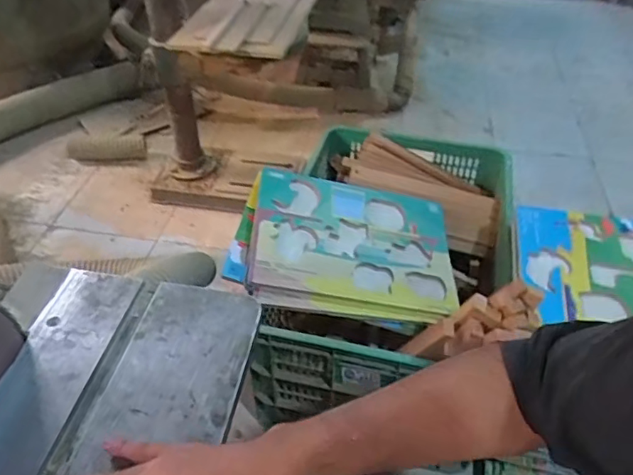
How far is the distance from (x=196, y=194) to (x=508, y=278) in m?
0.840

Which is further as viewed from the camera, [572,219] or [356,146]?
[356,146]

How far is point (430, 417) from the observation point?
388mm

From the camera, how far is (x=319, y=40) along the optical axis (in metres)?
1.695

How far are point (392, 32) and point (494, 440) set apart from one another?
1878mm

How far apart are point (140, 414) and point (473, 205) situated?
0.798 meters

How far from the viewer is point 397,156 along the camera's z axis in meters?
1.175

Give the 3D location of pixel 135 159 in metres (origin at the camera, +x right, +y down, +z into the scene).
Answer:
(-0.551, -0.237, 1.641)

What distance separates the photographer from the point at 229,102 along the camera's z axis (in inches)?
74.80

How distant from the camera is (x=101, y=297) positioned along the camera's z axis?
1.796ft

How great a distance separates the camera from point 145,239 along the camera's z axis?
1474mm

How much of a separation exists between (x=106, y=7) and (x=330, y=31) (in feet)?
2.894

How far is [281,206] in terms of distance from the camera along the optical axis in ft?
3.053

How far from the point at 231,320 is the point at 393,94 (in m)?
1.446

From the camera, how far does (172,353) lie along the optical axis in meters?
0.500

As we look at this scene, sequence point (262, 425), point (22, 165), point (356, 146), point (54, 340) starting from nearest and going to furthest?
point (54, 340) < point (262, 425) < point (356, 146) < point (22, 165)

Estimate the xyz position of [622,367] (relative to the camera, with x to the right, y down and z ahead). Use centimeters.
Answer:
(19.0, 8.1, 33.5)

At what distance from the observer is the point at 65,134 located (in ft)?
5.792

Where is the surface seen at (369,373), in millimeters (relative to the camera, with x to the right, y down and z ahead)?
(81, 209, 828)

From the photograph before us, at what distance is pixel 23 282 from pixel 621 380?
0.535 m

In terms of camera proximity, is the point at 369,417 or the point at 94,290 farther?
the point at 94,290

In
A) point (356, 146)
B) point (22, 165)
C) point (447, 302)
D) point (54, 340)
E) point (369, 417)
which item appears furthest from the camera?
point (22, 165)

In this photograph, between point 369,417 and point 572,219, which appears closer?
point 369,417
